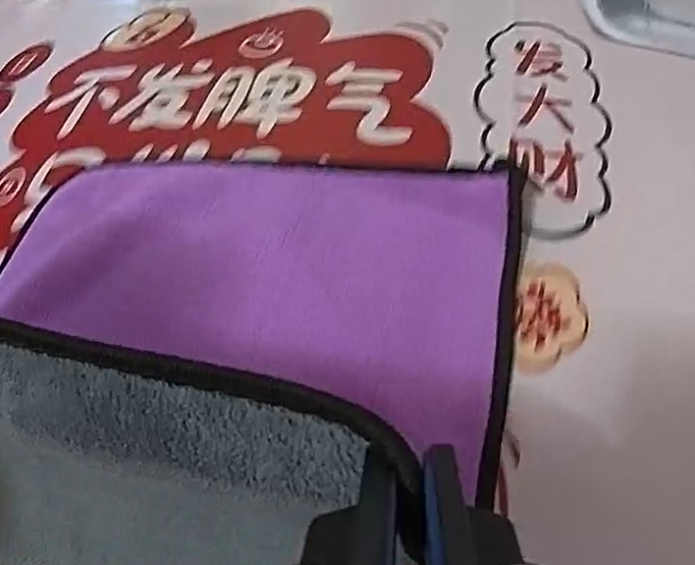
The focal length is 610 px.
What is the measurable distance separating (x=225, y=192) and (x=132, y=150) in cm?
9.5

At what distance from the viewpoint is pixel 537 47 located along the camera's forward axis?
16.03 inches

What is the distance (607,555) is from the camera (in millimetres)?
202

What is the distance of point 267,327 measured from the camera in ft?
0.897

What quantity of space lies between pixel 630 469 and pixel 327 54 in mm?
340

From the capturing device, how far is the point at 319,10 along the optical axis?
46.1 cm

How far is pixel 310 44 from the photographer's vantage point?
16.84 inches

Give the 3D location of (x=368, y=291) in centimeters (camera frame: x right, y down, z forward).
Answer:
(1.0, 0.4, 28.0)

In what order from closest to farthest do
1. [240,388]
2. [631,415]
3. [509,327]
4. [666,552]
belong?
[240,388]
[666,552]
[631,415]
[509,327]

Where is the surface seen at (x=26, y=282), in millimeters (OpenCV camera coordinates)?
(-183, -1, 306)

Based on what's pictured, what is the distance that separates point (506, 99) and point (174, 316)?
24.7 cm

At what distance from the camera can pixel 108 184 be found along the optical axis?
34.5cm

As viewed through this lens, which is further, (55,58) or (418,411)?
(55,58)

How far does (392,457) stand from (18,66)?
21.08 inches

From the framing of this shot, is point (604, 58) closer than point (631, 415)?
No

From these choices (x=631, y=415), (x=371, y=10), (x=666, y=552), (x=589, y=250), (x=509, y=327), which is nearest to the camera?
(x=666, y=552)

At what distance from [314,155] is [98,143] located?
0.519 feet

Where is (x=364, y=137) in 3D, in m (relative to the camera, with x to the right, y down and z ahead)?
(0.010, -0.088, 0.357)

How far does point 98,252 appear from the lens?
31.2 centimetres

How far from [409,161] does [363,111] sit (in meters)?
0.057

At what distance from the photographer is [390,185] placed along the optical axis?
0.317 m

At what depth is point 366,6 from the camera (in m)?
0.459

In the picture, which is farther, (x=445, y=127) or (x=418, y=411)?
(x=445, y=127)
